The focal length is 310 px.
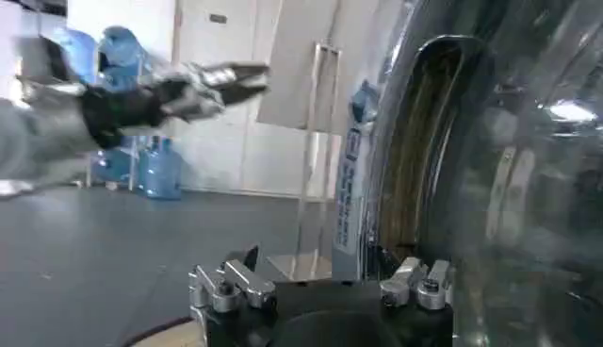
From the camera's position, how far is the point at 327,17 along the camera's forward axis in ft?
4.70

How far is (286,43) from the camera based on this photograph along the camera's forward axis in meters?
1.41

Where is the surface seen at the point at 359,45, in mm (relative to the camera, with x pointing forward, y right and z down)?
(1575, 275, -677)

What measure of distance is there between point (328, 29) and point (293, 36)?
0.18m

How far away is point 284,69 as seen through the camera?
1.46m

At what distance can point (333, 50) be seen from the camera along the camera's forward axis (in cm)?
152.7

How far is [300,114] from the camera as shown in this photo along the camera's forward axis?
5.255ft

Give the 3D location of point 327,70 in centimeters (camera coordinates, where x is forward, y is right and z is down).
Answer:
(155.4, 11.1, -54.5)

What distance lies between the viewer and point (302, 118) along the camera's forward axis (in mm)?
1621

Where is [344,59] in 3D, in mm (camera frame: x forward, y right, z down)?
(1572, 198, -604)

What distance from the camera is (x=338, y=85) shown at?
5.312ft

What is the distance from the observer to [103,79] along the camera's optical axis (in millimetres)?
2460

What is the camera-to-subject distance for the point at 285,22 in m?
1.37
